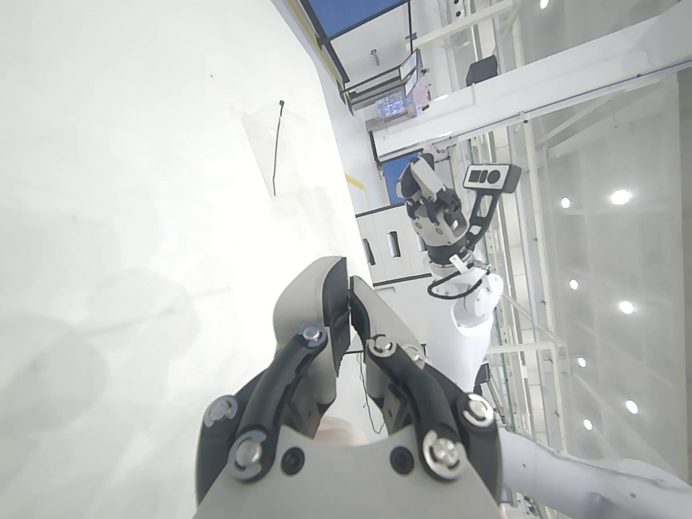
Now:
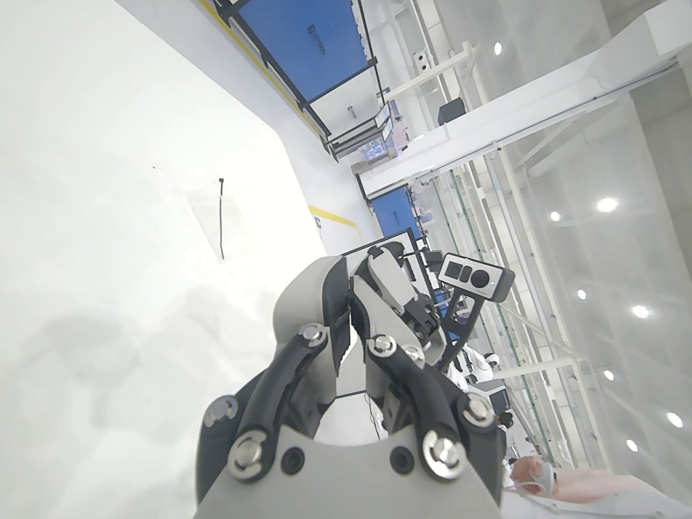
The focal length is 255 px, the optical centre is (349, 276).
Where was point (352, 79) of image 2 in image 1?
[381, 16]
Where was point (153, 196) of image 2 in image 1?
[213, 110]
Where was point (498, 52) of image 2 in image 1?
[543, 5]
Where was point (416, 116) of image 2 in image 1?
[441, 73]
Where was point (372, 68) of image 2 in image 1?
[406, 5]
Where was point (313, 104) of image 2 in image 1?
[333, 42]
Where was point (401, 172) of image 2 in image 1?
[418, 135]
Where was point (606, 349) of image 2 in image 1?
[586, 338]
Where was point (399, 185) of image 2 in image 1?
[414, 150]
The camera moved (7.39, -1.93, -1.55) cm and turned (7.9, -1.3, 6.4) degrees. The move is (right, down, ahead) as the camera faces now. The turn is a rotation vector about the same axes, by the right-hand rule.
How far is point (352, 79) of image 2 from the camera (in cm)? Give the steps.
In image 1: (381, 16)
Lens distortion: small
Without the rotation = (381, 16) rotated by (-7.9, 1.3, -6.4) degrees = (359, 77)
Disparity in x = 359 - 352 = 7 px, too small to triangulate
Depth ≈ 273.7 cm
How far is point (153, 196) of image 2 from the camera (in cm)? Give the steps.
In image 1: (213, 110)
Lens distortion: small
Without the rotation = (213, 110) rotated by (-7.9, 1.3, -6.4) degrees = (215, 172)
Disparity in x = 215 - 153 = 62 px
Pixels from centre = 215 - 349 = -134 px
Depth = (focal length · move right - pixels from centre · move ahead) / disparity = (255 · 7.39 - (-134) · (-1.55)) / 62 = (1884.45 - 207.7) / 62 = 1676.75 / 62 = 27.0 cm
